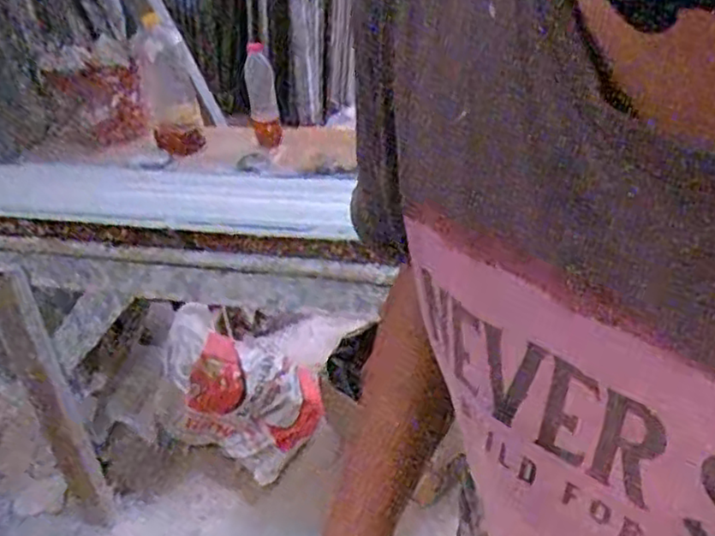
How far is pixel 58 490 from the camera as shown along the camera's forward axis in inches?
73.12

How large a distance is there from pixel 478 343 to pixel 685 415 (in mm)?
89

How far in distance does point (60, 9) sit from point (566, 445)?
1.737 m

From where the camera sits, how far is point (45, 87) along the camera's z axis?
1568 millimetres

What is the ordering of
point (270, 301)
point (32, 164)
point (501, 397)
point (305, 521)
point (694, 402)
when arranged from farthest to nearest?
point (305, 521) → point (32, 164) → point (270, 301) → point (501, 397) → point (694, 402)

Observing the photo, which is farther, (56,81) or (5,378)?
(5,378)

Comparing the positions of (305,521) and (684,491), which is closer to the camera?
(684,491)

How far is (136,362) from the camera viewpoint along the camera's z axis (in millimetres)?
1697

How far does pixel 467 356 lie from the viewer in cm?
30.2

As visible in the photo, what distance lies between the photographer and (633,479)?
0.251 m

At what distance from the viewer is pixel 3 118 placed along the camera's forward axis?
4.738ft

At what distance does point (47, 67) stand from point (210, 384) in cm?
85.1

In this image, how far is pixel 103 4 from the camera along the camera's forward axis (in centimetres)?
175.4

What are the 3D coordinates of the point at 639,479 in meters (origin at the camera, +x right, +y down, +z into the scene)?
(0.103, 0.077, 0.249)

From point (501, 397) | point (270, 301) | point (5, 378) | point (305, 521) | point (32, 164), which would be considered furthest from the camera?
point (5, 378)

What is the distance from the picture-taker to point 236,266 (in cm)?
116.7

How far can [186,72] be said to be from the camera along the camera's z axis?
1.577m

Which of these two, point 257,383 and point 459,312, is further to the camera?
point 257,383

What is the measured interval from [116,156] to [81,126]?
0.261 meters

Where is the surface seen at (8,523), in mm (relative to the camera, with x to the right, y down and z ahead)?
(-872, 640, 1746)

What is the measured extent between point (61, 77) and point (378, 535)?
4.799ft

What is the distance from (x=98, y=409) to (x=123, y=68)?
0.801m

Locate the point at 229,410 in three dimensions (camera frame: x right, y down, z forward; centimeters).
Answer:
(-34.1, 37.9, 183.9)
